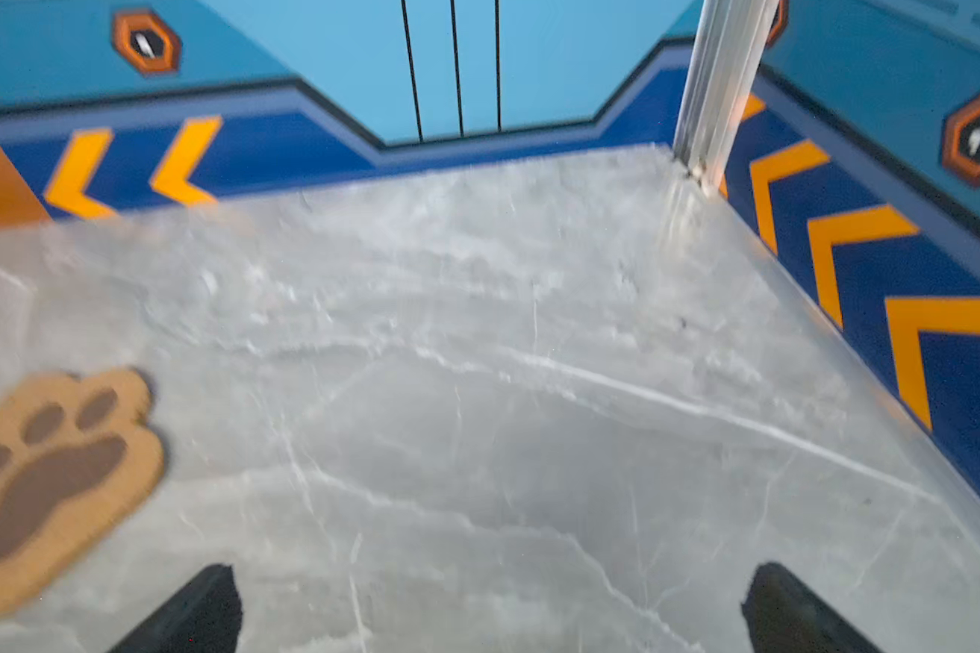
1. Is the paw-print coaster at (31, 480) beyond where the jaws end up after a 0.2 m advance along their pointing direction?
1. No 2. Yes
1
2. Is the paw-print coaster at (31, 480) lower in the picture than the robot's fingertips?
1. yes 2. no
2
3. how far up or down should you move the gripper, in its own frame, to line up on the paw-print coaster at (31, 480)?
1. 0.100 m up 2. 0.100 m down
2
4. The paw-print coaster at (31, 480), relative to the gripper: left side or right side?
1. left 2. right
1
